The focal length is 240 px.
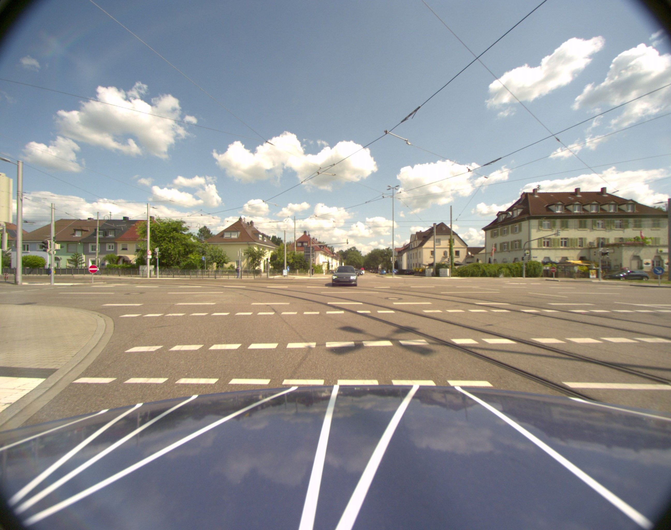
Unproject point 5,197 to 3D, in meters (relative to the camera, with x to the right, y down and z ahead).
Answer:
(-5.88, -1.25, 4.19)

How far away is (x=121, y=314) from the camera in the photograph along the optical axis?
26.8ft

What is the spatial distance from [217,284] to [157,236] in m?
29.9

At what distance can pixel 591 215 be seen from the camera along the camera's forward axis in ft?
127

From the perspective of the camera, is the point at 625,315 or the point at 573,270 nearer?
the point at 625,315

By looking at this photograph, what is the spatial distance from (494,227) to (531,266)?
1651 centimetres

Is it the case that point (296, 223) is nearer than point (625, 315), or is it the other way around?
point (625, 315)

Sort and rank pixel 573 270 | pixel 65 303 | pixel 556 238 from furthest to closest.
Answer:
pixel 556 238 > pixel 573 270 > pixel 65 303

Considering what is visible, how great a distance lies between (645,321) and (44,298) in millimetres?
23645

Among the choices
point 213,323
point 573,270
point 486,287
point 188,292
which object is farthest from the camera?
point 573,270

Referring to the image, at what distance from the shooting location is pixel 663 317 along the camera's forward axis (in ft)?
23.5

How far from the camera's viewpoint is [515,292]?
13065 mm

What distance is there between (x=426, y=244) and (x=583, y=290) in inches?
1784

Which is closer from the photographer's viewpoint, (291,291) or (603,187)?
(291,291)

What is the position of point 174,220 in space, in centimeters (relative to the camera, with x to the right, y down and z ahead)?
(-2772, -798, 4019)

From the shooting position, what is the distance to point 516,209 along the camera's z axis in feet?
144

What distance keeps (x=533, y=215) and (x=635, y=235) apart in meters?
17.2

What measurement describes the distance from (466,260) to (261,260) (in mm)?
48035

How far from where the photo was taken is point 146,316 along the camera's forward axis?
776 cm

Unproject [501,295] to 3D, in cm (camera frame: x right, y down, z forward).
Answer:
(833, 140, 1193)

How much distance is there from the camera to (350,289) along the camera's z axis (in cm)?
1489

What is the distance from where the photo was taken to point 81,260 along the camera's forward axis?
41.1 metres

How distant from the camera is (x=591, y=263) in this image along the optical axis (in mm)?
35539
